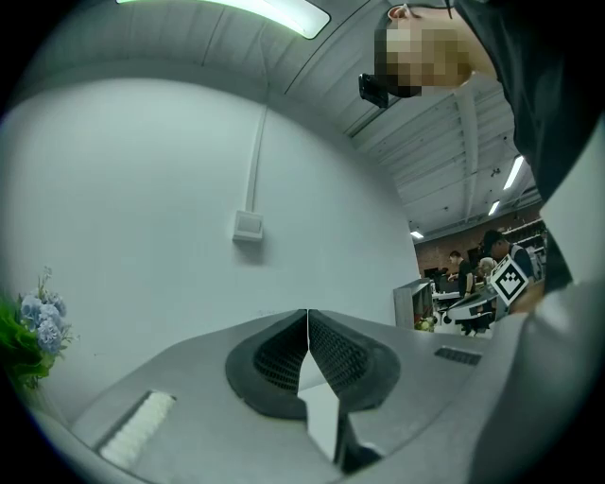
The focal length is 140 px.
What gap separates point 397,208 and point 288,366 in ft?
6.295

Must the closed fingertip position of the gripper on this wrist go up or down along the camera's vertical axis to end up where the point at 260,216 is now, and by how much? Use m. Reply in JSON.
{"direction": "up", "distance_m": 0.134}

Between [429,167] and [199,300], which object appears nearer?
[199,300]

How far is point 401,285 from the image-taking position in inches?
41.27

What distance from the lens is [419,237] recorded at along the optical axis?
12.704 ft

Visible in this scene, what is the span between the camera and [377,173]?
1443mm

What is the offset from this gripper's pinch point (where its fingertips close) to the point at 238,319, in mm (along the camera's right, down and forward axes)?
(-197, 171, 249)

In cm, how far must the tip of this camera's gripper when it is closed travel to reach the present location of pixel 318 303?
46.6

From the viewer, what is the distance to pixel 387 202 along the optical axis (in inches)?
52.66

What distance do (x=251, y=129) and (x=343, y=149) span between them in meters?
0.821

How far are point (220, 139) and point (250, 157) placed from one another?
5.92 inches

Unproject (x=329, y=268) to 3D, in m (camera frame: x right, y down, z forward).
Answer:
(0.108, 0.122, 0.613)

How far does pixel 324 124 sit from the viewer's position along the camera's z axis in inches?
41.40

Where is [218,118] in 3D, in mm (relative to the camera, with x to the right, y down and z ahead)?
(-391, -560, 471)

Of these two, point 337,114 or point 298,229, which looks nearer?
point 298,229

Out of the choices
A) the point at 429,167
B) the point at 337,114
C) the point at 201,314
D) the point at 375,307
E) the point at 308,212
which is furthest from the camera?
the point at 429,167

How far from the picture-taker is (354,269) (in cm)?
71.8

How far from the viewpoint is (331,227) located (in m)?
0.694

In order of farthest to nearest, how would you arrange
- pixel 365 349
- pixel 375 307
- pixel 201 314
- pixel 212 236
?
pixel 375 307, pixel 212 236, pixel 201 314, pixel 365 349

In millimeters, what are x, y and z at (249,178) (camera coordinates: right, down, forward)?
(-208, -237, 490)

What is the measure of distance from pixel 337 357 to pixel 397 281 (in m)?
1.227

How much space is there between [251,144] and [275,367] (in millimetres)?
730

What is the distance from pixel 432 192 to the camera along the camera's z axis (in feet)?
7.007

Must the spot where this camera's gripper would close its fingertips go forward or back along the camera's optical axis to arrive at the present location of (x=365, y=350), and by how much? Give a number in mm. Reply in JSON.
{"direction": "back", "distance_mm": 60}

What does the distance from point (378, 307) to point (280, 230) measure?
2.440 feet

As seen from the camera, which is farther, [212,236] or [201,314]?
[212,236]

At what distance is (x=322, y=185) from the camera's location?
749 mm
